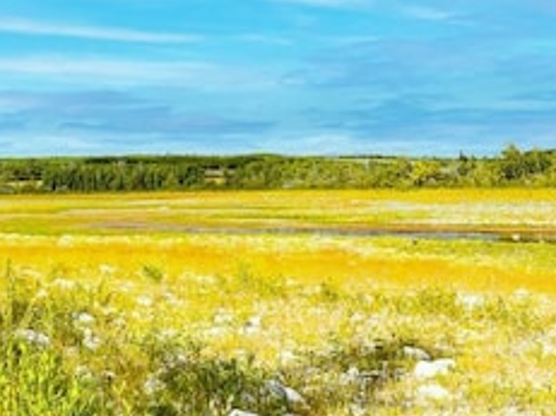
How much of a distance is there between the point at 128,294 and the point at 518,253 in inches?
1046

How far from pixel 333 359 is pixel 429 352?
6.43 ft

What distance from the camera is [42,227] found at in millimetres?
69865

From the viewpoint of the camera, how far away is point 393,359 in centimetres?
1589

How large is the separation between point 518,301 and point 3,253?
21.6 meters

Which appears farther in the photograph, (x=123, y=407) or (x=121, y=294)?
(x=121, y=294)

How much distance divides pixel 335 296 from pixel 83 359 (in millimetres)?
10749

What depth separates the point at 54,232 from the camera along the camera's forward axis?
6383 cm

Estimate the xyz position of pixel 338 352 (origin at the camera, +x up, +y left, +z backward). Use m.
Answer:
(-2.50, -1.06, -16.39)

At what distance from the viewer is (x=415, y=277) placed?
2927 cm

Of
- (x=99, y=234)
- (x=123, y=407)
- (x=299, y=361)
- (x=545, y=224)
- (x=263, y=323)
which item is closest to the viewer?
(x=123, y=407)

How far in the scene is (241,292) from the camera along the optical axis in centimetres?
2463

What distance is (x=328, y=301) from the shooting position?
76.1 ft

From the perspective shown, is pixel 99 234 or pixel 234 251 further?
pixel 99 234

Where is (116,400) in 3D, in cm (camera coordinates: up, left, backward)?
(-217, 180, -1089)

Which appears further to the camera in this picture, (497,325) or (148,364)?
(497,325)

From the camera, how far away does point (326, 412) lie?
11959mm

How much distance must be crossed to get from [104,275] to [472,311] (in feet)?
38.2

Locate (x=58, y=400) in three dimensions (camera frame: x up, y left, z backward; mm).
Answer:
(-1773, 2004, -8931)

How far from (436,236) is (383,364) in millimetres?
46044

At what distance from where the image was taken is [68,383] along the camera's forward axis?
11.0 metres

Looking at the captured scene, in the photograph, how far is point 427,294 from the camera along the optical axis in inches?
913

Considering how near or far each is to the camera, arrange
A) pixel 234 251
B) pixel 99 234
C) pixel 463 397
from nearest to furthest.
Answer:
pixel 463 397 < pixel 234 251 < pixel 99 234
